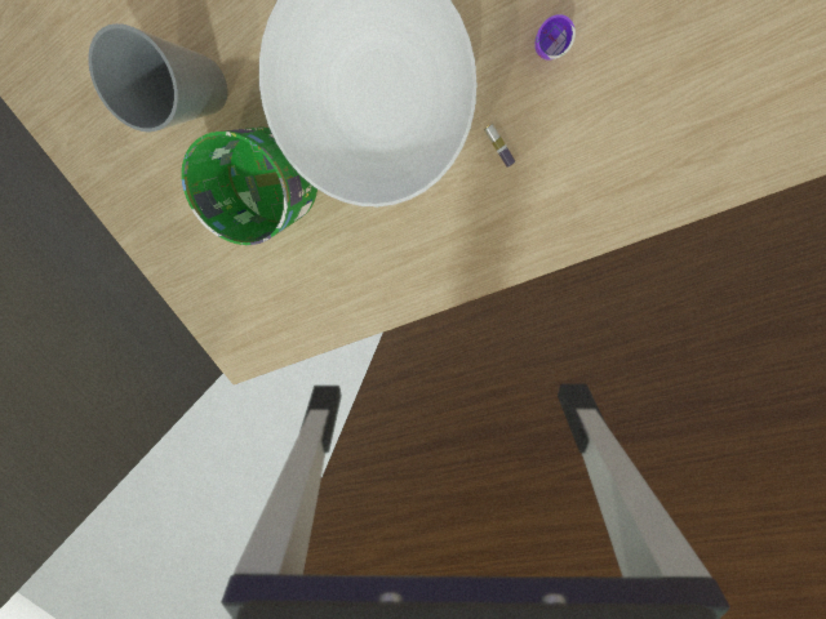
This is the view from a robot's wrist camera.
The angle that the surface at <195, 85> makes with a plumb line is 7°.
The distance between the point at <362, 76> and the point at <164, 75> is 8.0 inches.
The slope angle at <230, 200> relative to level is 90°.
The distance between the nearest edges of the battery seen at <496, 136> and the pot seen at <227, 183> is 7.4 inches.
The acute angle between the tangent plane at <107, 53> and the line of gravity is 7°.
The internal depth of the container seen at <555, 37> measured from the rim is 0.9 inches.
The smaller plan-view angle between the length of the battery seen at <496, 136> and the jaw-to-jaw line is 54°.
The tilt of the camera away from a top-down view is 29°.
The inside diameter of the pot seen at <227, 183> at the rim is 4.0 inches.
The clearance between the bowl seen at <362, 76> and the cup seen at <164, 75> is 2.5 inches.
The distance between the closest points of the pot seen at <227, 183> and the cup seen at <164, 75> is 0.8 inches.
